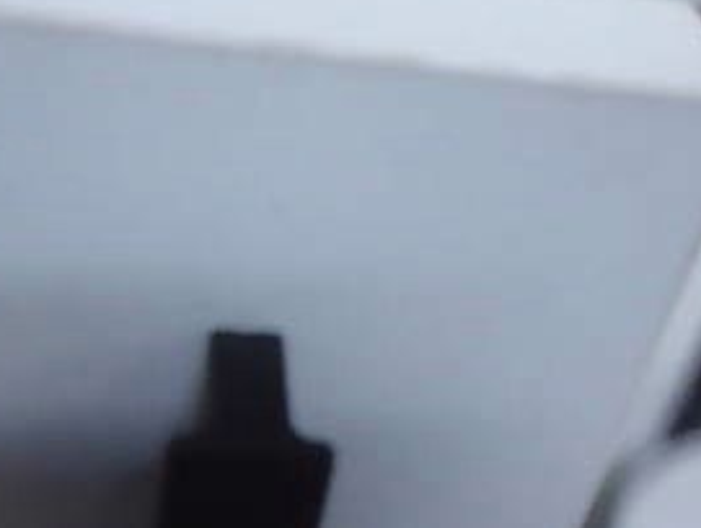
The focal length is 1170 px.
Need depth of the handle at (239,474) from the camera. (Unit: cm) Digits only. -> 8.8
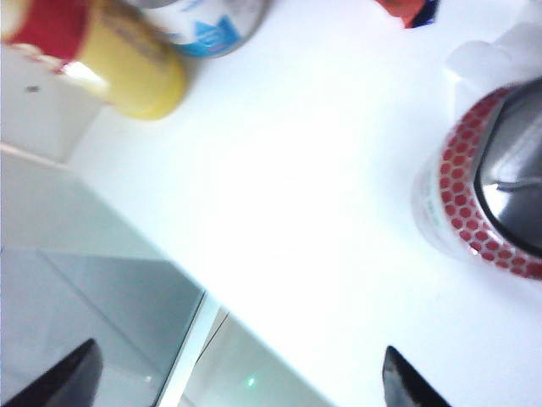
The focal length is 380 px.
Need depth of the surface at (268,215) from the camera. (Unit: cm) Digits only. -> 25.1
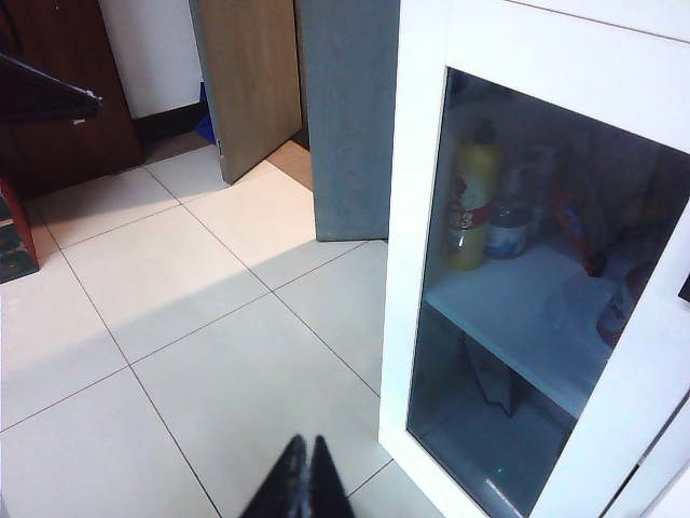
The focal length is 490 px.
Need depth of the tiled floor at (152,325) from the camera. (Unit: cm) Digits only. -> 133.4
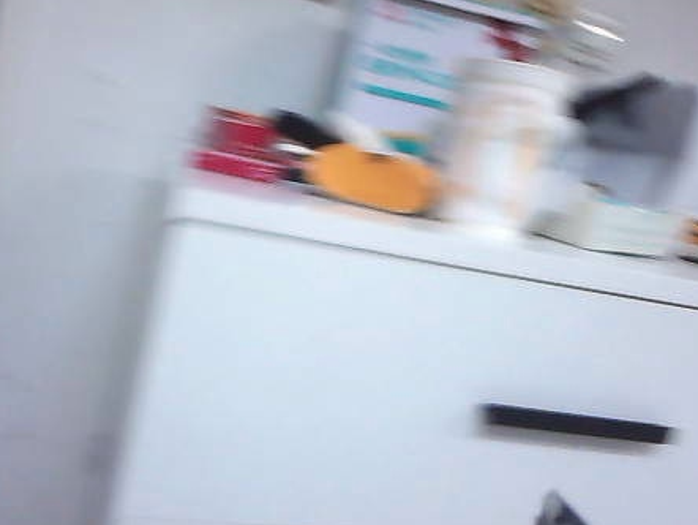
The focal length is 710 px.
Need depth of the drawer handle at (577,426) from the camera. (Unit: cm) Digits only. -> 50.4
